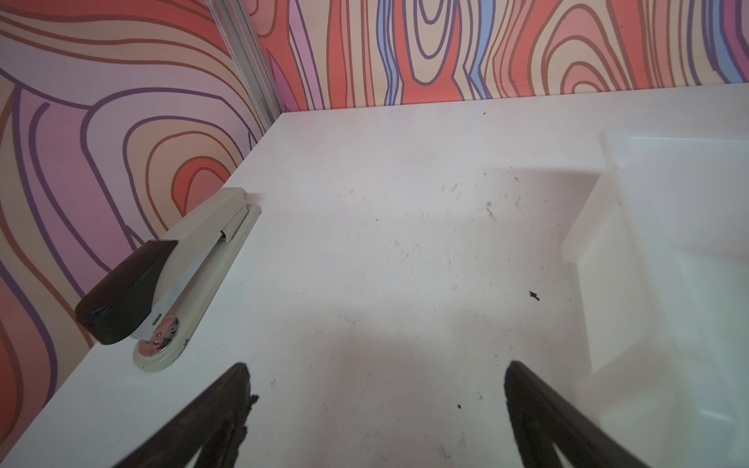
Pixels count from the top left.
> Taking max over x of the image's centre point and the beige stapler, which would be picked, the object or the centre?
the centre
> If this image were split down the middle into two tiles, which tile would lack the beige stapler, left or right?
right
